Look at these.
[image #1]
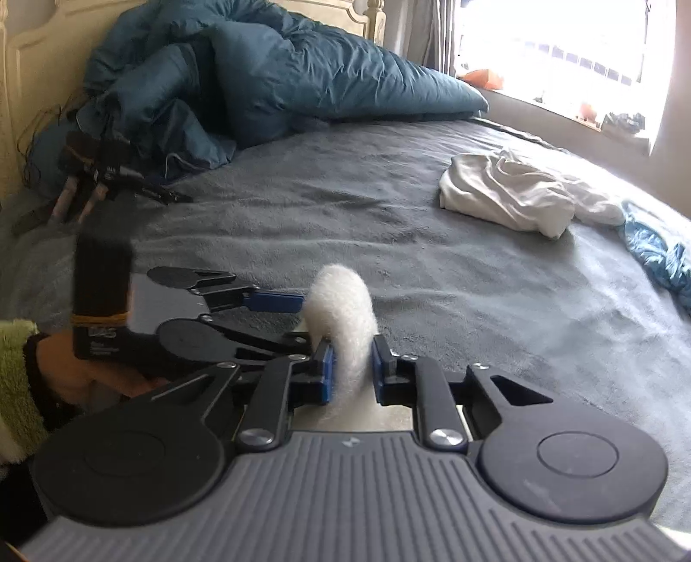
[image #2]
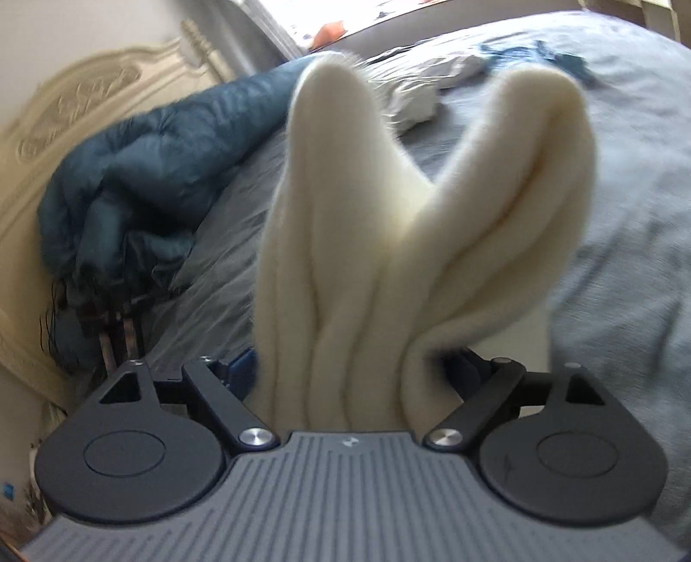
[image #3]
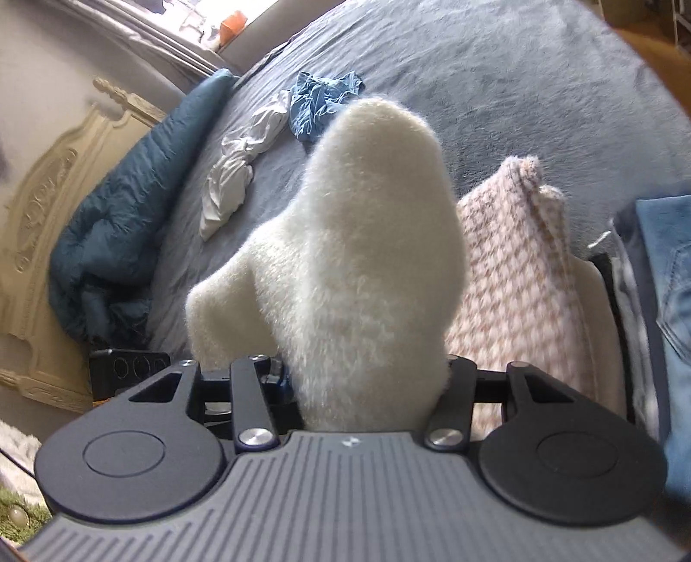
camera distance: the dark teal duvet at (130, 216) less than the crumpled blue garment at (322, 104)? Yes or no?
no

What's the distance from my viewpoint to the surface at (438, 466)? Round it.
5 centimetres

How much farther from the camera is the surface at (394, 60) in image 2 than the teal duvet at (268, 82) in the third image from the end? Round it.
44 centimetres

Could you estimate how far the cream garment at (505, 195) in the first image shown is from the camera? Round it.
50 centimetres

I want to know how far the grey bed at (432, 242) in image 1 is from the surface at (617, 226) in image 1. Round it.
48 centimetres

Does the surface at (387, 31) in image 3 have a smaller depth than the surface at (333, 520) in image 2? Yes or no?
no

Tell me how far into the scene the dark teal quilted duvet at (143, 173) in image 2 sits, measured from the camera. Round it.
69 centimetres

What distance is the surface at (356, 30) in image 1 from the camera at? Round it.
135 centimetres

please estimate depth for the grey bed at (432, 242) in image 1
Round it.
42 centimetres

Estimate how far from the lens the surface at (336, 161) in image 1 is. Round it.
64 centimetres

